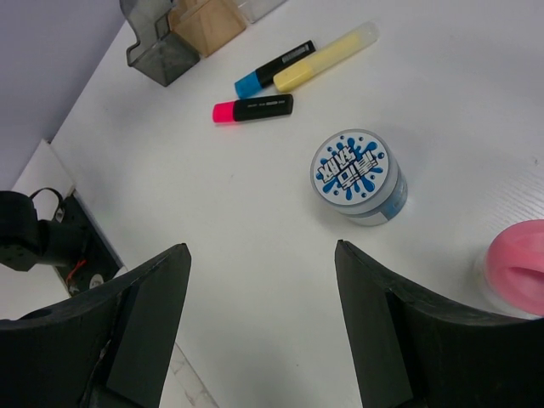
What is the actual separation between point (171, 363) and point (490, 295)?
32.2cm

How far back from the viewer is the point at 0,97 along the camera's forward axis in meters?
0.58

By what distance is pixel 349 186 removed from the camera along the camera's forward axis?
9.82 inches

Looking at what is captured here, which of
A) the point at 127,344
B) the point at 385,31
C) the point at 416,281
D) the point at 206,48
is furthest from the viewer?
the point at 206,48

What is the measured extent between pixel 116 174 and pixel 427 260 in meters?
0.45

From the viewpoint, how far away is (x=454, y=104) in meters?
0.29

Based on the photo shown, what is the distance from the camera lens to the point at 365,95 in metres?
0.34

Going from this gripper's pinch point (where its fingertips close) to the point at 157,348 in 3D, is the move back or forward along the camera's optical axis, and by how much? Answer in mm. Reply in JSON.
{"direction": "back", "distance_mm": 42}

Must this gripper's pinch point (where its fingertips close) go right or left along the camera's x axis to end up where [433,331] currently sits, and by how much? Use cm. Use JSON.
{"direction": "right", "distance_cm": 3.3}

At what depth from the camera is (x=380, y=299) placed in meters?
0.09

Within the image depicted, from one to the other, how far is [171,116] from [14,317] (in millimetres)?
439

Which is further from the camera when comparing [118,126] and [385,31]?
[118,126]

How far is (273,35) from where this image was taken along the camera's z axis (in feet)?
1.38

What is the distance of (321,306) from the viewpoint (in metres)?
0.31

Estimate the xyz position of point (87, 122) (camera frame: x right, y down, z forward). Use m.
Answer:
(-0.335, -0.150, 0.598)

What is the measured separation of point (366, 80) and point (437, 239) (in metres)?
0.17

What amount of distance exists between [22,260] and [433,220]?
0.47 m

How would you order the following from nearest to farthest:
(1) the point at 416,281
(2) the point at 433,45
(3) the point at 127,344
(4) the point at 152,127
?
(3) the point at 127,344
(1) the point at 416,281
(2) the point at 433,45
(4) the point at 152,127

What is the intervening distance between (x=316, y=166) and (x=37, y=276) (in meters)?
0.54

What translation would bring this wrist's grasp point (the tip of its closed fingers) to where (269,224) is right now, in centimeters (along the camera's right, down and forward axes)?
(0.0, 0.0, 20.7)

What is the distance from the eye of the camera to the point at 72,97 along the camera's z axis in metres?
0.65

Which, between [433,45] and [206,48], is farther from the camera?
[206,48]

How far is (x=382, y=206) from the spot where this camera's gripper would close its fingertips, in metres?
0.14

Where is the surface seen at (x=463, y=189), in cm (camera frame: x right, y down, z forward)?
(15.4, -1.3, 27.0)

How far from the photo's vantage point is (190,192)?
0.43 m

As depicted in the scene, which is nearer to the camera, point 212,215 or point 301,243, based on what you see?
point 301,243

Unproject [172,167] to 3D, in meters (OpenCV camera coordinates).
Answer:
(-0.137, -0.053, 0.454)
